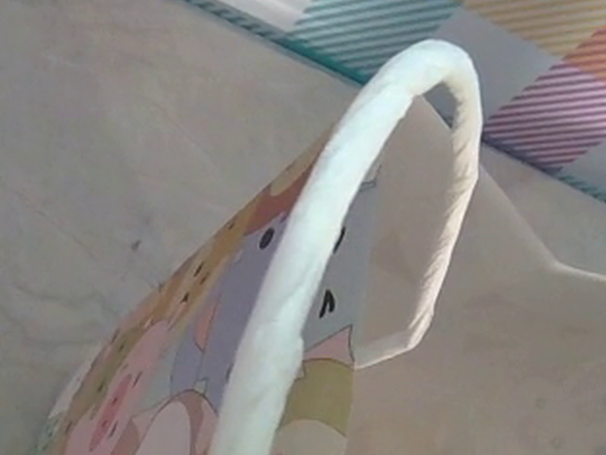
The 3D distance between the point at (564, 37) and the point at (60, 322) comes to 40 centimetres.
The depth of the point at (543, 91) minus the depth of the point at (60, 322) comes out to 22 centimetres.
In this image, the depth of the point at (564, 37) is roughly 57 centimetres.
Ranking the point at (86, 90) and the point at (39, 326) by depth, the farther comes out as the point at (86, 90).
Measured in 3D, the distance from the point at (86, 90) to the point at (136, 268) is 12 centimetres.
